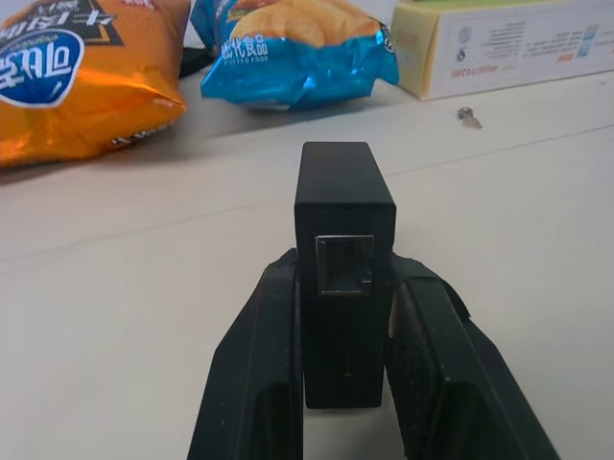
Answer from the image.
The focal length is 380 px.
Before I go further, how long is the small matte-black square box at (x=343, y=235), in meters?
0.074
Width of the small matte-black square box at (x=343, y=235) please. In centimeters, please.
1.9
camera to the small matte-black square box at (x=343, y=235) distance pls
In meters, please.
0.077
